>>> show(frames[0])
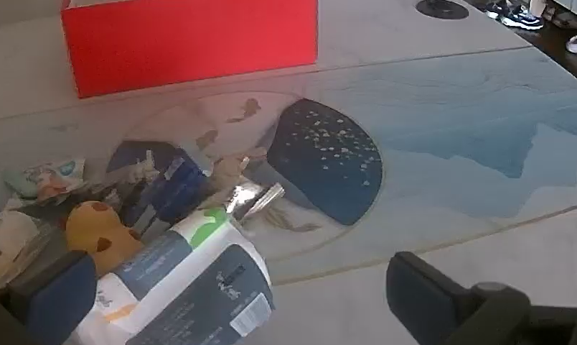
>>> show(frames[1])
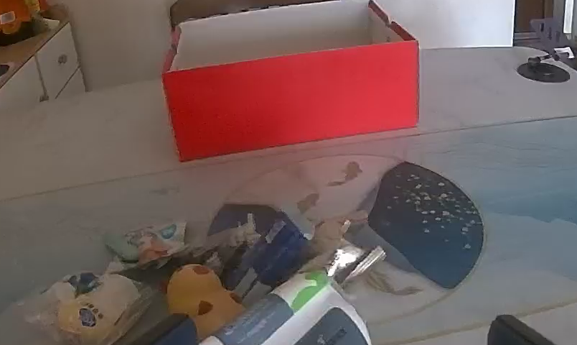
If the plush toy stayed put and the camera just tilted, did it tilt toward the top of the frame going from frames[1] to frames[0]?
no
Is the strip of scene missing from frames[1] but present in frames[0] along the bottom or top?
bottom
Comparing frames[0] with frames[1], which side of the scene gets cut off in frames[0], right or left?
left
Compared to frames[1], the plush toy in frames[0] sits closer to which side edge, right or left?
left
